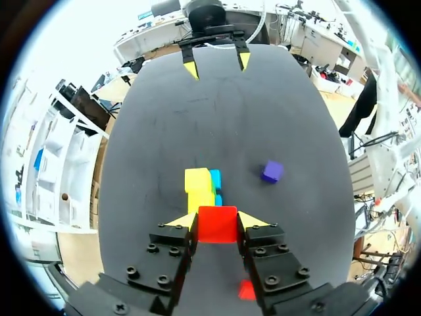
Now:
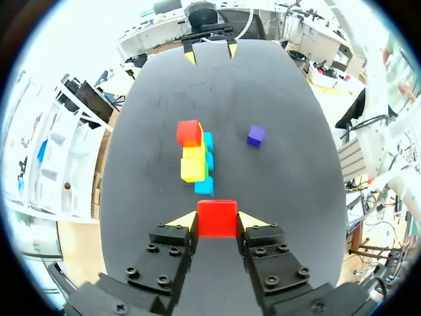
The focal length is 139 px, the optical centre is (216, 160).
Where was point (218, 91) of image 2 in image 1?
[225, 109]
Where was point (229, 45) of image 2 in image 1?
[240, 54]
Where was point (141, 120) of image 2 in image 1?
[135, 142]
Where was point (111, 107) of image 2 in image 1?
[108, 114]
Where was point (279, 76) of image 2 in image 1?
[292, 90]
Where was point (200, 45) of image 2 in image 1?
[203, 53]
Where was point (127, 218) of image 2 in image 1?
[128, 253]
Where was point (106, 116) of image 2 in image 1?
[103, 123]
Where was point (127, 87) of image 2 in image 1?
[123, 93]
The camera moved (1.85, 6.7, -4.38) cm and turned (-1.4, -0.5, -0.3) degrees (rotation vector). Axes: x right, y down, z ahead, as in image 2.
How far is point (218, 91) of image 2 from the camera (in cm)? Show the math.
Match in image 1: (225, 109)
Lens distortion: too large to triangulate
Depth: about 36.6 cm
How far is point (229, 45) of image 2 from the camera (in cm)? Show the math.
Match in image 1: (240, 54)
Lens distortion: too large to triangulate
Depth: about 24.3 cm
